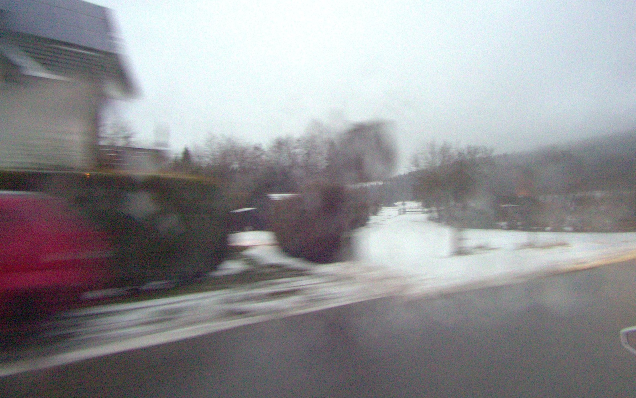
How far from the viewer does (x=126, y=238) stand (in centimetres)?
524

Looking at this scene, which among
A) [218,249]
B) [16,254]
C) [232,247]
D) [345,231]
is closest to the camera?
[16,254]

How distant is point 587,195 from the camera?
2909 centimetres

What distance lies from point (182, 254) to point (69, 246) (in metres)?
2.62

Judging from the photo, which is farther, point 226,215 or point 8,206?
point 226,215

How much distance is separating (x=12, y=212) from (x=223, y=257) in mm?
5303

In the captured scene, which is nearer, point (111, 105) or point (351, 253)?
point (111, 105)

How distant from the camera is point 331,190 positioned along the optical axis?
8033 millimetres

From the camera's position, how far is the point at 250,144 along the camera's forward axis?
99.0 feet

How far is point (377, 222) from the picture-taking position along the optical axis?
34.8m

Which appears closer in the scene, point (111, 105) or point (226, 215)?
point (111, 105)

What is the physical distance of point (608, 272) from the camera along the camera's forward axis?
7.13 m

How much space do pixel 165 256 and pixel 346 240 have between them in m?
4.15

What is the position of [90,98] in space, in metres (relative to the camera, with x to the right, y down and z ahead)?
(-3.44, -1.48, 4.88)

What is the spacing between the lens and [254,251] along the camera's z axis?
43.2ft

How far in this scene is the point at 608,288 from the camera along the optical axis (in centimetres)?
584

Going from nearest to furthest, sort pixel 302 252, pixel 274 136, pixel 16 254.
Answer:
pixel 16 254, pixel 302 252, pixel 274 136

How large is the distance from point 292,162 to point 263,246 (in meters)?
20.6

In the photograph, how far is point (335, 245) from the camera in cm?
801

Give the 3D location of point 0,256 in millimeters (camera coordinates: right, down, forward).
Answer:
(-3020, 502, 3081)

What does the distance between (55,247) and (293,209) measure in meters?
8.03

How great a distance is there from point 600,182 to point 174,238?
3702 cm

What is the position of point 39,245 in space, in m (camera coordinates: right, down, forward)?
(-2.82, 0.43, 3.28)
